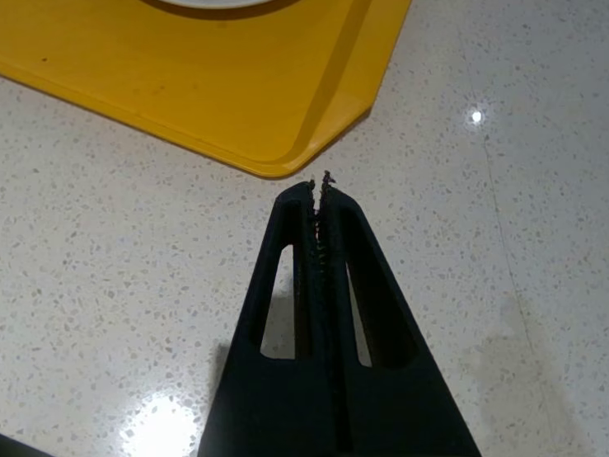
Q1. 58 cm — is point (80, 421) closer than that to the camera?
A1. yes

Q2. How far back from the lens is point (148, 322)? Answer in a sentence.
A2. That's 31.1 cm.

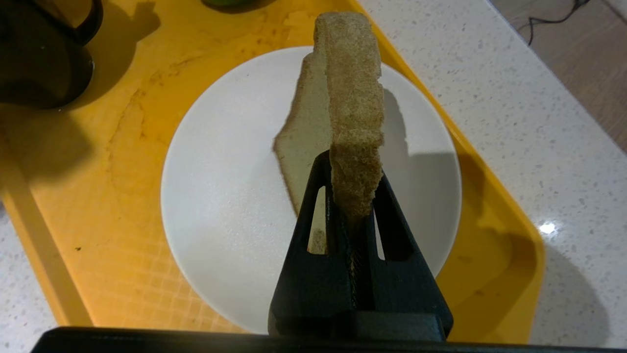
Q3. 60 cm — is point (450, 63) closer than that to the camera?
A3. yes

Q4. How far back from the lens is point (343, 83)? Answer in a sentence.
A4. That's 7.6 cm.

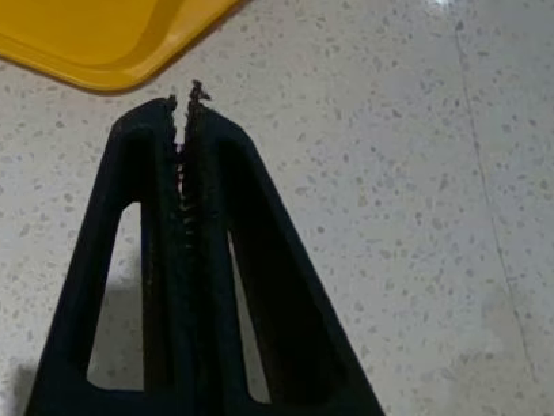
Q5. 70 cm — is point (359, 272) closer than that to the camera?
A5. yes

Q6. How far back from the lens is point (326, 95)? Answer in a sentence.
A6. That's 36.7 cm.

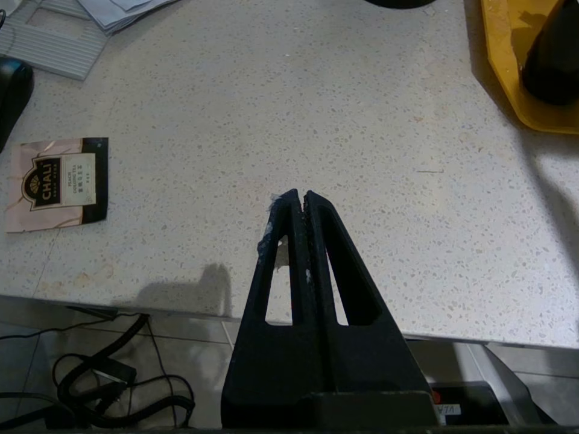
Q7. 50 cm — is point (516, 362) closer than that to the camera?
A7. no

Q8. How far back from the lens is point (77, 331)? Answer in a sentence.
A8. That's 111.7 cm.

